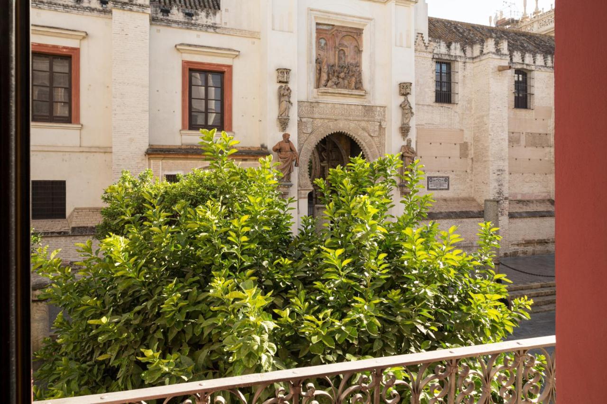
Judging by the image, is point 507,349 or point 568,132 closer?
point 568,132

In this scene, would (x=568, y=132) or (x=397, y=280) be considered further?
(x=397, y=280)

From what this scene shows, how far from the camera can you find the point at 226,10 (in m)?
15.2

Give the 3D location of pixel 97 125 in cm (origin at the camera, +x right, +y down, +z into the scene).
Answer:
(-607, -225, 1370)

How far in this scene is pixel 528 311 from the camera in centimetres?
1234

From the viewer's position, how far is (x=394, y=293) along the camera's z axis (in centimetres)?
304

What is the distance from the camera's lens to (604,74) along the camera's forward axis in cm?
120

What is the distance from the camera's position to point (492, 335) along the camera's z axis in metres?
3.22

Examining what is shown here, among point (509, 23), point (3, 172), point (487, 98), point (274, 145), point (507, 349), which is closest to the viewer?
point (3, 172)

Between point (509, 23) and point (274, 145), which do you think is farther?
point (509, 23)

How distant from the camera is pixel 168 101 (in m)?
14.6

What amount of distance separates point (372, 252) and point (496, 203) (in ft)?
57.6

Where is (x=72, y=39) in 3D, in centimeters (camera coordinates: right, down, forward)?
(-661, -466, 1334)

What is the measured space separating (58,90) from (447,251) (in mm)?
13413

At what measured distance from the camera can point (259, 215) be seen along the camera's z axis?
11.5ft

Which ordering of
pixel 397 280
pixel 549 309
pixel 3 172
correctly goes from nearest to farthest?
1. pixel 3 172
2. pixel 397 280
3. pixel 549 309

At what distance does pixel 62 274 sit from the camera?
3.39 meters

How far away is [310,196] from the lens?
18.5 metres

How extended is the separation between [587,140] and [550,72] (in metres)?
23.1

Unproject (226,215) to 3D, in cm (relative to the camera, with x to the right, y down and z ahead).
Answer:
(-64, 11, 389)

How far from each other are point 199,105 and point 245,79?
180cm

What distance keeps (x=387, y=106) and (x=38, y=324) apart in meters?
13.4

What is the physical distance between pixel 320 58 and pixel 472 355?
1497cm
